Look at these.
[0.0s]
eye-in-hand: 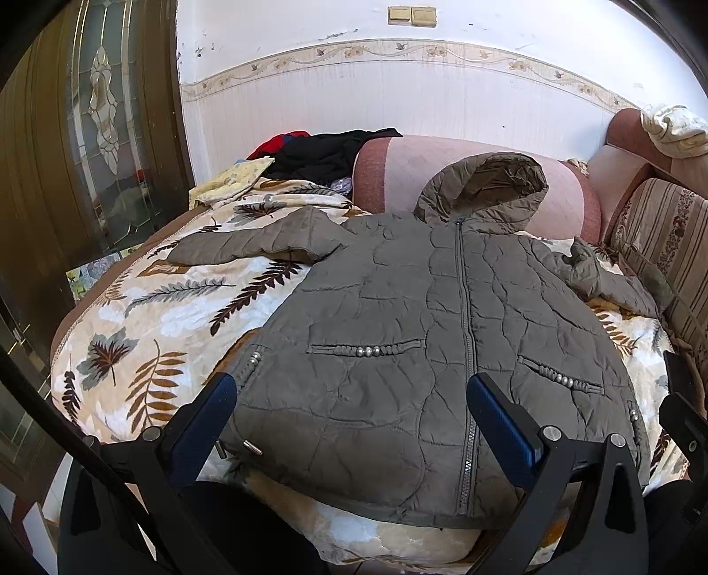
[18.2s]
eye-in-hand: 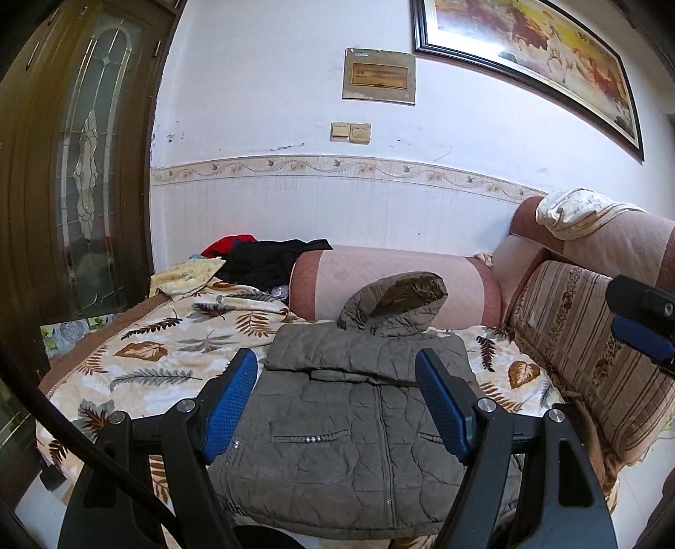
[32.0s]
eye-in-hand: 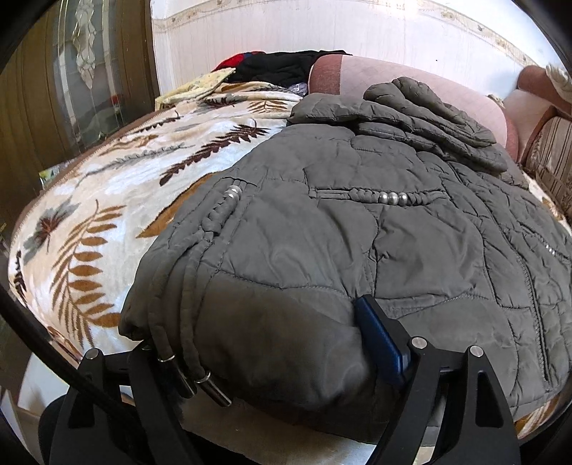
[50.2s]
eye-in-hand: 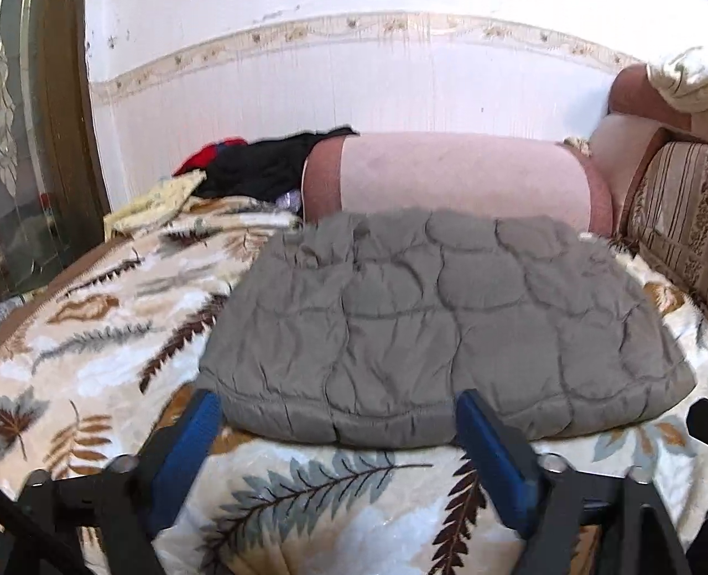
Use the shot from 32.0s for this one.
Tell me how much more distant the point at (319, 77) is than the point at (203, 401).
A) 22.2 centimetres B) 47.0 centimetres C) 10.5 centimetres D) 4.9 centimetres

B

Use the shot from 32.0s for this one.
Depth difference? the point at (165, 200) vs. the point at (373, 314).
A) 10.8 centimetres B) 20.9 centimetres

A

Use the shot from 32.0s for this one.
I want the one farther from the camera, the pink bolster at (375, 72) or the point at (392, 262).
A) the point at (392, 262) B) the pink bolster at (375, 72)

B

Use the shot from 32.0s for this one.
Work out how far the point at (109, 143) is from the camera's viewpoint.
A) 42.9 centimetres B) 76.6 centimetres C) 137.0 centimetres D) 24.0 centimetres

A

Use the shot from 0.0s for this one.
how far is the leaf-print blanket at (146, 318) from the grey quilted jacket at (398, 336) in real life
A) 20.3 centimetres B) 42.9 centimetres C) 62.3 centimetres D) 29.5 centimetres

B

